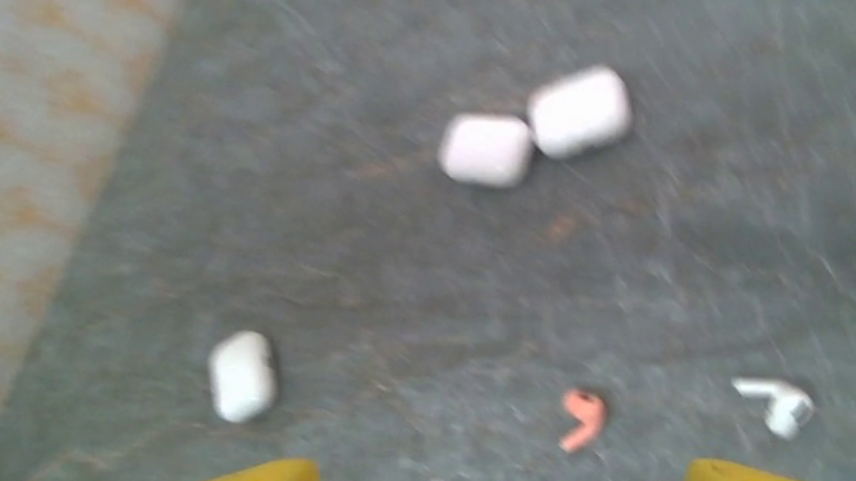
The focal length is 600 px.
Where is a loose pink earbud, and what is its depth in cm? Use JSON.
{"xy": [582, 420], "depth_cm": 30.8}
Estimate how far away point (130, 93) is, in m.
0.732
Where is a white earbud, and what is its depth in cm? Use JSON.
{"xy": [775, 403], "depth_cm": 26.8}
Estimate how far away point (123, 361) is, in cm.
51.5
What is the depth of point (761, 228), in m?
0.304
